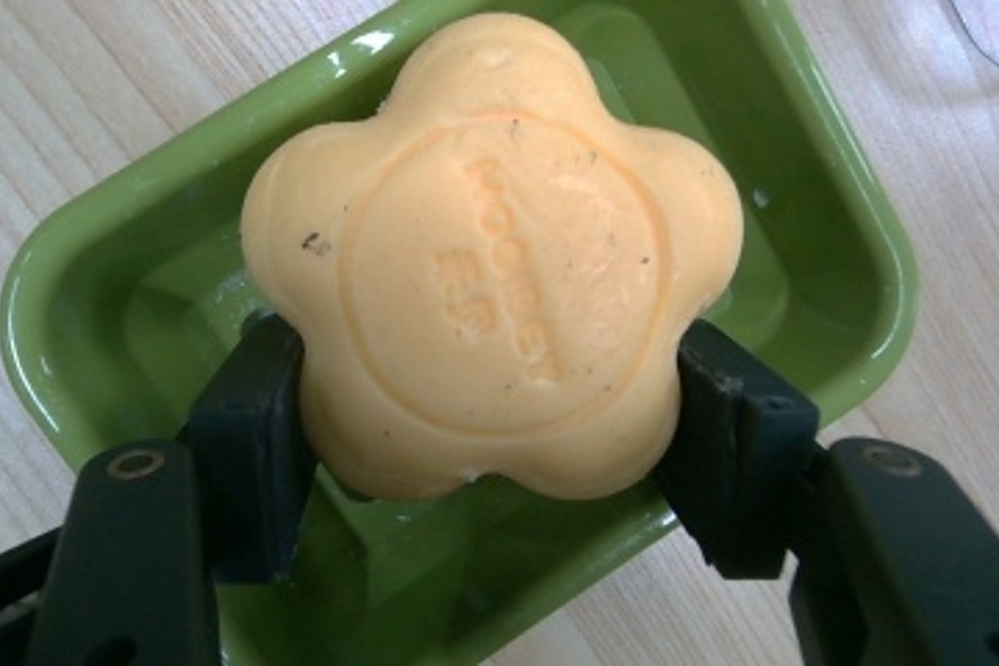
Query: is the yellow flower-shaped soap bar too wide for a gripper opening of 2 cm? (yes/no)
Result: yes
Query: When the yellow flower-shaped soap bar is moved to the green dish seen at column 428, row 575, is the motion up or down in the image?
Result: down
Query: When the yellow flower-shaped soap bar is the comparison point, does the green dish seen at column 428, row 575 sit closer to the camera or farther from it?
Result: farther
